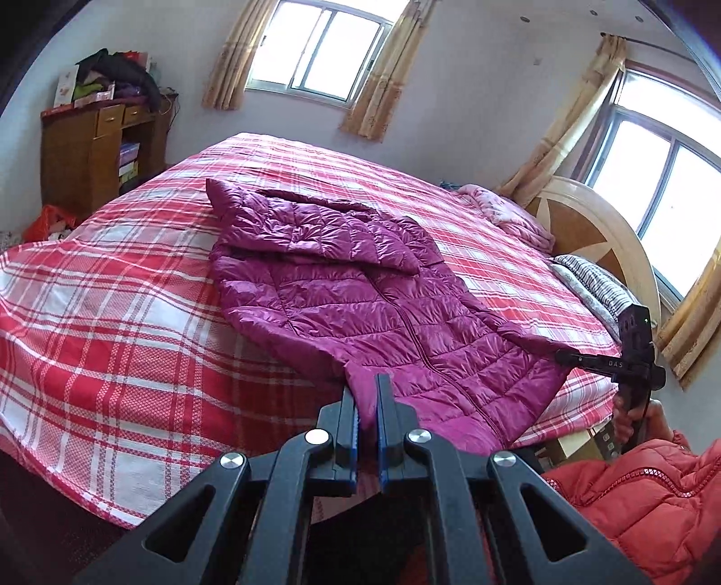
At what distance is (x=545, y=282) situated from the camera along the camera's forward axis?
2.831 feet

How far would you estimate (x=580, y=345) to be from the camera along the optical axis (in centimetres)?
55.2

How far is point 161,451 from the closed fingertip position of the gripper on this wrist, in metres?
0.154

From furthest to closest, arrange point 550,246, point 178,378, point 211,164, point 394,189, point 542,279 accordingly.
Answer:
point 550,246, point 394,189, point 542,279, point 211,164, point 178,378

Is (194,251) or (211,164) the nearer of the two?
(194,251)

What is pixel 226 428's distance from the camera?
0.599 feet

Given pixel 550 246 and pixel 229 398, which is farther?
pixel 550 246

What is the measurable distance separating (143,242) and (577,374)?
2.596 feet

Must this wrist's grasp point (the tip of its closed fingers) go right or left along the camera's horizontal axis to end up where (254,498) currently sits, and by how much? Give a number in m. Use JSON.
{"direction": "left", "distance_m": 0.034}

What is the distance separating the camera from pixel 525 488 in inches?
2.24

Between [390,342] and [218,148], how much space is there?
986 millimetres

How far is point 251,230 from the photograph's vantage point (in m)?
0.331

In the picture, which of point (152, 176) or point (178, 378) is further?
point (152, 176)

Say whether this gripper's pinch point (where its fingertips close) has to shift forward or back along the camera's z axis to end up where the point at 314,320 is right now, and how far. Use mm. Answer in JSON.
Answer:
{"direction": "forward", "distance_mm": 152}

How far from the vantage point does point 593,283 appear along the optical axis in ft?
2.997

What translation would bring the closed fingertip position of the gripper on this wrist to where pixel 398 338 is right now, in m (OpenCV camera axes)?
(0.037, -0.003, 0.169)

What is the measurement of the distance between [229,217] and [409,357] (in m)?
0.309

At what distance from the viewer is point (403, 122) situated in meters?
1.958

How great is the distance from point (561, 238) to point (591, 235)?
0.707 feet

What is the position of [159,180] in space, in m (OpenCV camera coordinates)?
(-0.473, -0.298, 0.451)

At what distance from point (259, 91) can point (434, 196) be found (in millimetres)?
1731

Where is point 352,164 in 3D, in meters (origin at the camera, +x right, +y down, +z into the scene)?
(-0.059, -0.695, 1.189)

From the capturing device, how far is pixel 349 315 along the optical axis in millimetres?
308

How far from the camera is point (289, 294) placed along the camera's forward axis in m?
0.299

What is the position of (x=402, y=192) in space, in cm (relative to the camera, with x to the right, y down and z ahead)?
(15.2, -47.7, 104.2)

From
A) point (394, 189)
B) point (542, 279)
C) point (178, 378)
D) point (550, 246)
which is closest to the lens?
point (178, 378)
